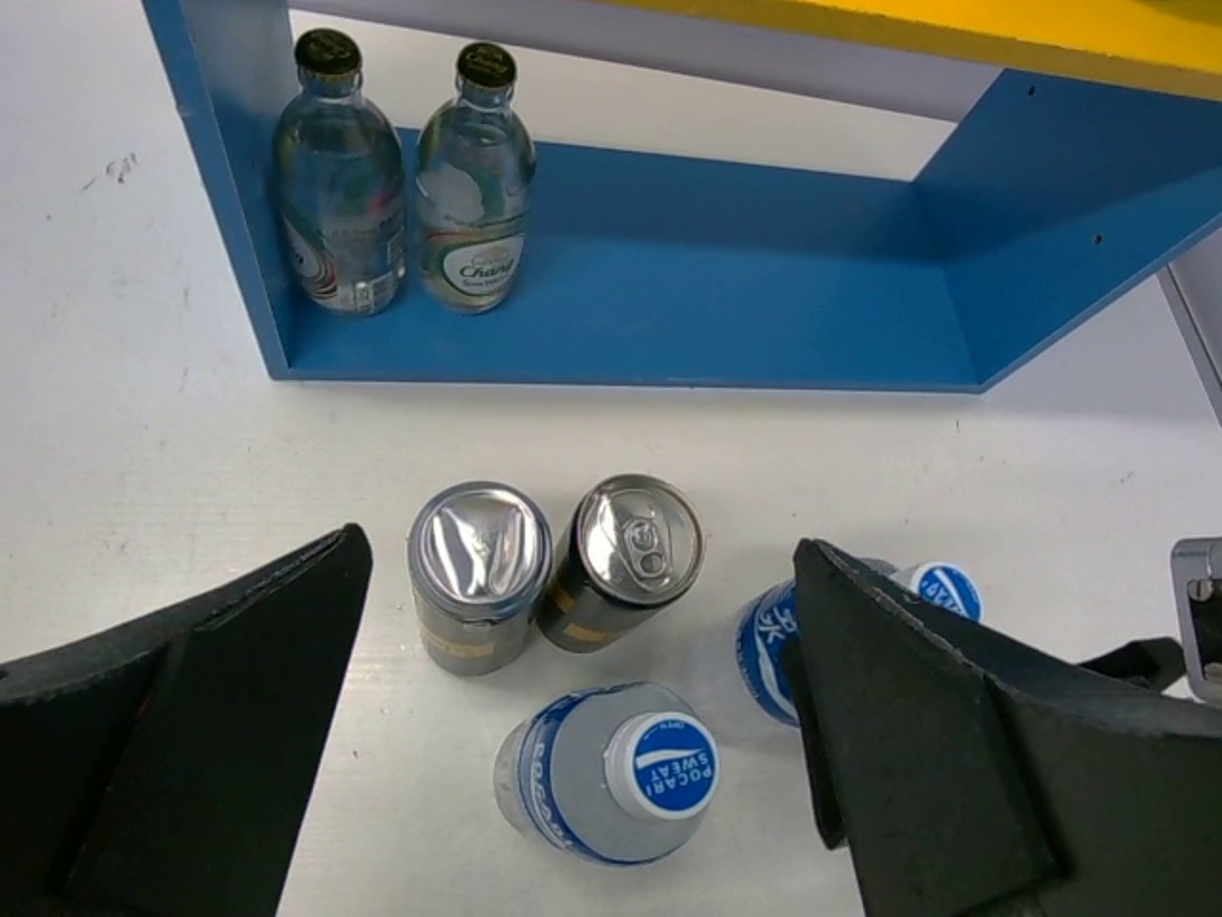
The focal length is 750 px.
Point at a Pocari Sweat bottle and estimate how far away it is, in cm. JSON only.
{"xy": [608, 774], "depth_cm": 22.5}
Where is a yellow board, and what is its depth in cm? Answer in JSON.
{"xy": [1127, 42], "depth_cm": 30.1}
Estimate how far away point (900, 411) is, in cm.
55.2
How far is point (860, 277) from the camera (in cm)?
58.1
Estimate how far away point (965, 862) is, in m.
0.079
